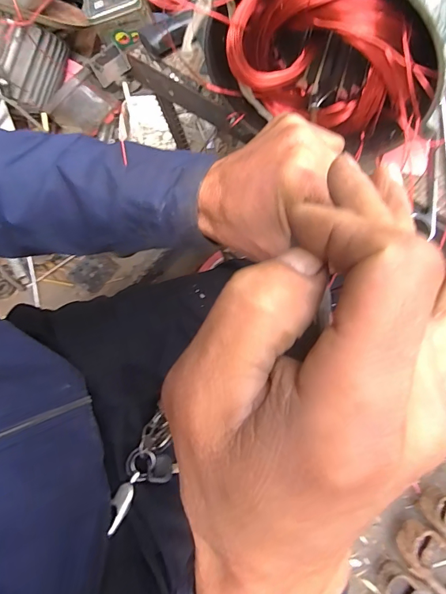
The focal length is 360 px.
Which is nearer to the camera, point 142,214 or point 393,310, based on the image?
point 393,310

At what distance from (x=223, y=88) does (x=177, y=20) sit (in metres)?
0.198

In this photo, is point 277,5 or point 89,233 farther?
point 89,233

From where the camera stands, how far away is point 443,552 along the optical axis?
84.2 cm

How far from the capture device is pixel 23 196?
0.872 feet

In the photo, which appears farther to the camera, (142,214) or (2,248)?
(2,248)

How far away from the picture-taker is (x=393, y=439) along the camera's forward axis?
82 mm

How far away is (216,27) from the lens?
0.697 ft

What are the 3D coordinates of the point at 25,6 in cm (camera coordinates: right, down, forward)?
(-38.0, -58.2, 70.8)

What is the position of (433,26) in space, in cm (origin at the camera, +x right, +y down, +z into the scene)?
(11.5, -14.9, 15.7)

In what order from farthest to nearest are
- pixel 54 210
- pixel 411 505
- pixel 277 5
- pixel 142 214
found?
pixel 411 505
pixel 54 210
pixel 142 214
pixel 277 5

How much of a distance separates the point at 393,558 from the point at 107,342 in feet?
2.654

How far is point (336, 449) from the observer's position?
0.274 feet

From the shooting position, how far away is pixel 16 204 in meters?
0.268

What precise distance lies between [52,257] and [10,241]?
591 millimetres

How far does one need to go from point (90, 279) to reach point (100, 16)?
55.0 cm

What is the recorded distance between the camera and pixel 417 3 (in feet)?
0.490

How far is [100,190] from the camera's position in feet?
0.801

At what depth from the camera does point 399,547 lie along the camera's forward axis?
841 mm

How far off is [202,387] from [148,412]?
1.321 ft

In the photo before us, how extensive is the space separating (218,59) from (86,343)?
41.1 centimetres

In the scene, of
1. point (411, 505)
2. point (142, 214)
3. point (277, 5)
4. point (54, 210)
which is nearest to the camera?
point (277, 5)

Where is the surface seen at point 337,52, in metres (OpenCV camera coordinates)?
(0.104, -0.224, 0.279)
